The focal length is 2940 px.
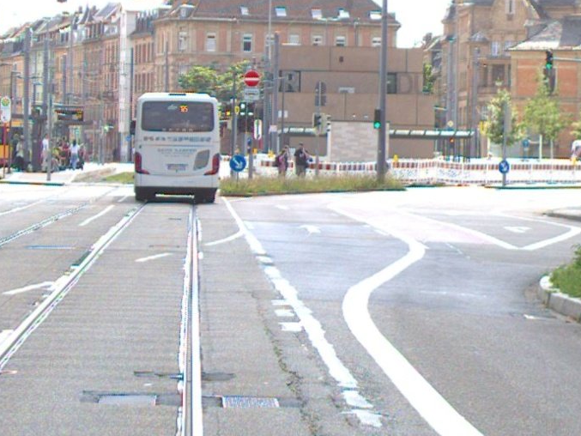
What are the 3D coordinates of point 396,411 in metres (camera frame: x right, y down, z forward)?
(0.65, 1.18, 18.03)

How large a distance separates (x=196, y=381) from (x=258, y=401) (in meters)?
1.42

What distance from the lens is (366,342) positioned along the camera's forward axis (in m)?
24.1

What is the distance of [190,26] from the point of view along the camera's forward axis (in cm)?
7763

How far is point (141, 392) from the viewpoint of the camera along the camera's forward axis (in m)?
18.9

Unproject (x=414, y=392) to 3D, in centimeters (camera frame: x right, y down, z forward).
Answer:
(83, 116, 1964)

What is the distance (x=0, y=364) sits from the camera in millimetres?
21127

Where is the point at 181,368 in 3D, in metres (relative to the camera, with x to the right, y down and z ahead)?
(-0.77, 1.06, 20.95)

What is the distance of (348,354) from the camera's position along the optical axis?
22.6m

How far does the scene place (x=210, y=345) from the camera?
77.8ft

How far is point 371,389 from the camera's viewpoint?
1983 cm

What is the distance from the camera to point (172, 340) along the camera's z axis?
23742mm

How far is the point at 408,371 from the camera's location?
21.2m
